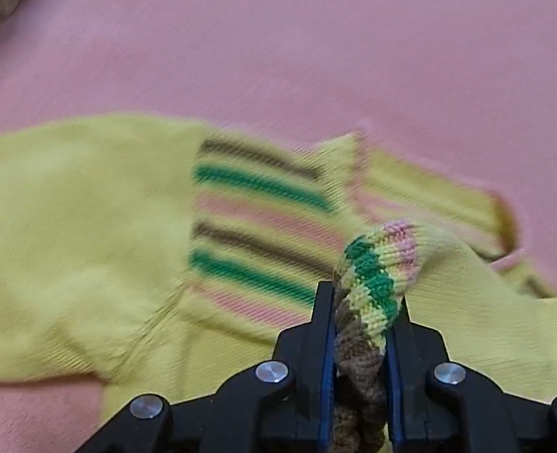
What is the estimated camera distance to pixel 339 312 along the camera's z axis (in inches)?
3.97

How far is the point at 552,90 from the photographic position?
1.229 ft

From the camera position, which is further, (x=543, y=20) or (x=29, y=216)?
(x=543, y=20)

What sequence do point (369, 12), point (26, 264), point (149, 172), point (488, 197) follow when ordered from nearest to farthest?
point (26, 264)
point (149, 172)
point (488, 197)
point (369, 12)

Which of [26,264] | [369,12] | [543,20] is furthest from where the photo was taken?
[543,20]

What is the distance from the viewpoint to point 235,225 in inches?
7.20

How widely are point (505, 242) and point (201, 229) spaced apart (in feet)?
0.636

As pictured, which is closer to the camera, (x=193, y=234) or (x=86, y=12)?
(x=193, y=234)

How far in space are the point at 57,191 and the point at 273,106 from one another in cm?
13.2

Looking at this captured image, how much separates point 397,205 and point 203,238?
0.115 meters

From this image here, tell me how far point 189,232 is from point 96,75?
0.361 ft

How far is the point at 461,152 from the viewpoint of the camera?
274 millimetres

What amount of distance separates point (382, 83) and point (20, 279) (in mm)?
255

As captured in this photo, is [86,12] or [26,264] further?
[86,12]

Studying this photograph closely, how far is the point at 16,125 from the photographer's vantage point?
176 millimetres

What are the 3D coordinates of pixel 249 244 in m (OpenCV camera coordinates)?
(-0.013, 0.008, 0.183)

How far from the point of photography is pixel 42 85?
188 millimetres

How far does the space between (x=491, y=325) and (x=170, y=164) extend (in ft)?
0.528

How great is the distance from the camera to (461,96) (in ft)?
0.981

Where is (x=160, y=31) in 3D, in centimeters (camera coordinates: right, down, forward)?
(-7.8, -11.8, 22.5)

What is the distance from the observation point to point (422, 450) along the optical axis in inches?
2.47

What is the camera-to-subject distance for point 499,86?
0.329 meters

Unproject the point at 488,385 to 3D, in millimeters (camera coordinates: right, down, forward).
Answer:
(40, 32, 68)
